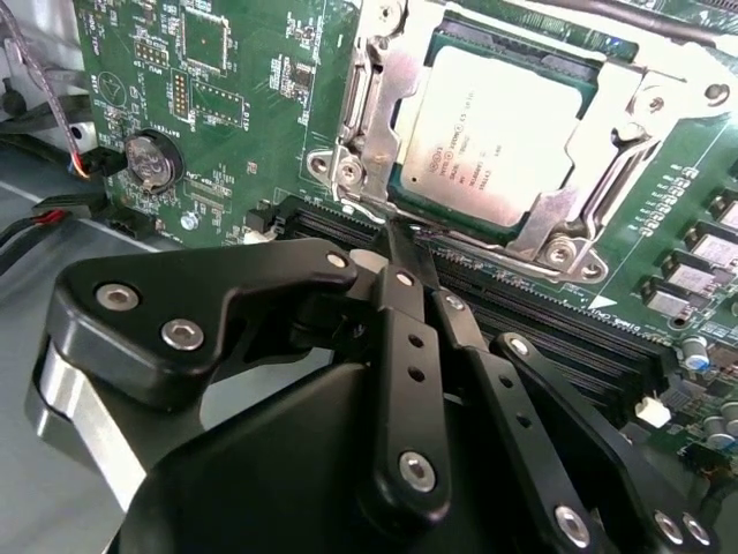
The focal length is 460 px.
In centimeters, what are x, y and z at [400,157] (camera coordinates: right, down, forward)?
(1.0, -3.5, 13.6)

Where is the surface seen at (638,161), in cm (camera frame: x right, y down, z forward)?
(6.9, -2.9, 11.6)

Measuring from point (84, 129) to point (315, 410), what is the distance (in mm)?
192

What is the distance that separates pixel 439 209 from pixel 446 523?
98 millimetres

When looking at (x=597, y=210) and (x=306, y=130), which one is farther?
(x=306, y=130)

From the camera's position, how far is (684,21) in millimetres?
100

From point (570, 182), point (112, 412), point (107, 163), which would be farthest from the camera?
point (107, 163)

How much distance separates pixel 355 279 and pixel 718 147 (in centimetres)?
9.6

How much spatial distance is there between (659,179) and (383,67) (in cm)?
8.0

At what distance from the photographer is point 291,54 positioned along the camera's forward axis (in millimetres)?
136

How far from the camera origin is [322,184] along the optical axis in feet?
0.520

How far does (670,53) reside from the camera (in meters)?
0.104

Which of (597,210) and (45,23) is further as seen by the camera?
(45,23)

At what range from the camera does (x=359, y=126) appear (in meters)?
0.135

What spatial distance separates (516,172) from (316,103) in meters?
0.064

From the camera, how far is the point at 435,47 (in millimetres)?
115

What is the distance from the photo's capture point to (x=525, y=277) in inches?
5.98

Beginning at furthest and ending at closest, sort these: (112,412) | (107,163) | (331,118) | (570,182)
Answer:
(107,163) > (331,118) > (570,182) > (112,412)

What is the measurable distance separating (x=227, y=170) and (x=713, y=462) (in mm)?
211

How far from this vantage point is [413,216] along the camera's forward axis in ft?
0.480

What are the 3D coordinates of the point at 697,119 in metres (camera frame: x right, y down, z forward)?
(0.081, -0.038, 0.110)

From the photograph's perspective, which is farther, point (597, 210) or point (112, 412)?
point (597, 210)

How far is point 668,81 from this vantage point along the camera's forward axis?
10.5 centimetres
